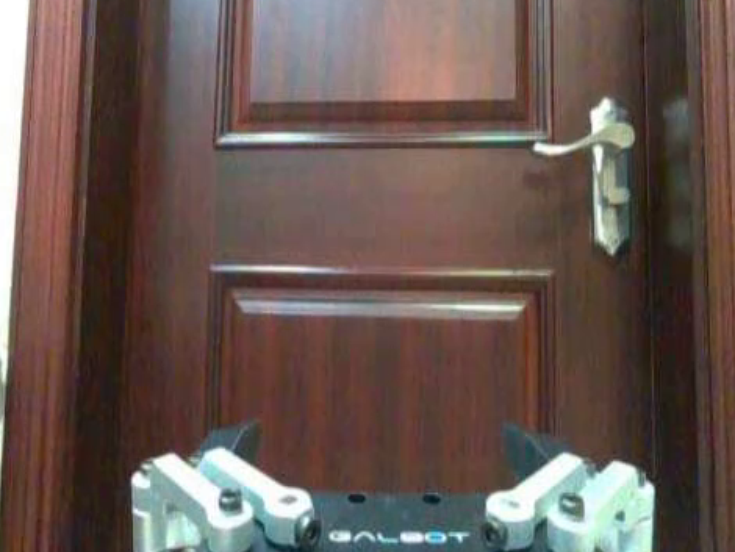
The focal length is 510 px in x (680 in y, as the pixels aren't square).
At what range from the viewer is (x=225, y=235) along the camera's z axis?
660 mm

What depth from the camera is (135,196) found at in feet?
2.184

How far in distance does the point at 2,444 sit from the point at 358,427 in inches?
15.70

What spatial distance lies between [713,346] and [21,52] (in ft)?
2.803

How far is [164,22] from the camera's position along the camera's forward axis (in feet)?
2.238

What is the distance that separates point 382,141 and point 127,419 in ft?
1.397

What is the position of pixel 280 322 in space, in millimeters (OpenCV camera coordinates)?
(-112, 45, 650)

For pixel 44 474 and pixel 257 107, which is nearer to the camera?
pixel 44 474

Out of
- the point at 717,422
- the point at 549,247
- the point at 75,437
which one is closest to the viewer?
the point at 717,422

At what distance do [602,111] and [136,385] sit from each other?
0.649 meters

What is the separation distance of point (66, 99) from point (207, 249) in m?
0.206

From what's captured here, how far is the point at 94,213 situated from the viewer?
59.0 cm

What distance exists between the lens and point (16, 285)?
1.811 ft

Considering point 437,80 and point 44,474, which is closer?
point 44,474

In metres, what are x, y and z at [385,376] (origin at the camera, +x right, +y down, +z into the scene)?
(0.022, 0.094, 0.639)

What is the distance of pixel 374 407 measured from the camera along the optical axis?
0.637 meters

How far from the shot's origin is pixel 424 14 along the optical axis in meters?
0.665

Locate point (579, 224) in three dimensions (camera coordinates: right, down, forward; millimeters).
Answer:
(264, -48, 635)

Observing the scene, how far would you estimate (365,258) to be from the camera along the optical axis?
0.649 meters

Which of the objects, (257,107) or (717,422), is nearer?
(717,422)

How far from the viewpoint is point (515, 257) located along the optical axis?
0.638m

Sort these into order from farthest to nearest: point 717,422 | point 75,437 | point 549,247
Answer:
point 549,247, point 75,437, point 717,422

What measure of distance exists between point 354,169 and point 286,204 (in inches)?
3.70
